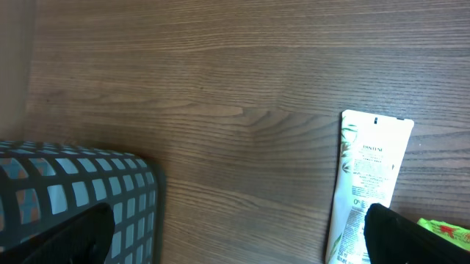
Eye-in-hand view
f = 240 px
how much further forward from the gripper tips to the white tube located at (374, 133)
A rough figure will do. Don't use digits.
One hundred eighty-one millimetres.
I need to line up with the white tube located at (374, 133). How far sideways? A rough figure will do. Don't use digits.
Right: one hundred sixty-four millimetres.
